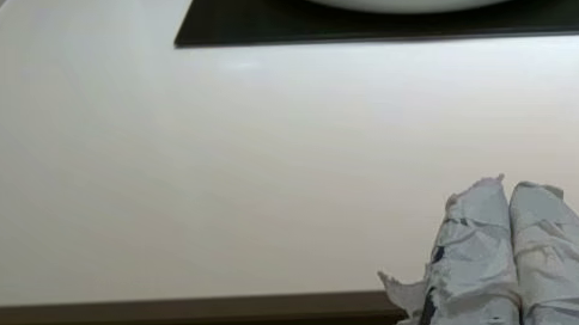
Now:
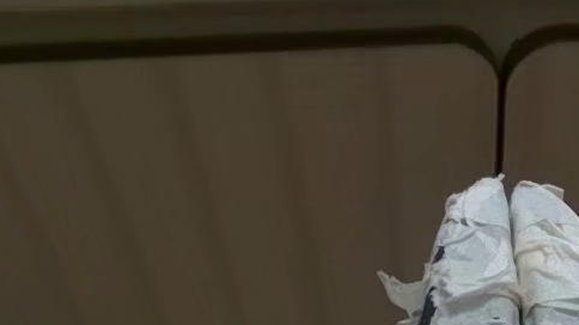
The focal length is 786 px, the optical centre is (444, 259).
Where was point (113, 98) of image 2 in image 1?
out of view
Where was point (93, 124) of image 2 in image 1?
out of view
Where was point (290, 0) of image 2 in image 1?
[338, 307]
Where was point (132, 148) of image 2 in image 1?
out of view
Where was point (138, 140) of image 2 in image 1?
out of view
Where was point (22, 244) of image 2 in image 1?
out of view
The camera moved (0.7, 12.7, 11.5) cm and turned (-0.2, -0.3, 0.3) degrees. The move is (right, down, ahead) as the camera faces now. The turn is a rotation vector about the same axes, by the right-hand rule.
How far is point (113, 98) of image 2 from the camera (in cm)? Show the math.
Match in image 1: out of view, so can't triangulate
Depth by eye ≈ 32.9 cm
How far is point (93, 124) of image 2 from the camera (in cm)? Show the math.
Match in image 1: out of view, so can't triangulate
Depth by eye ≈ 33.8 cm
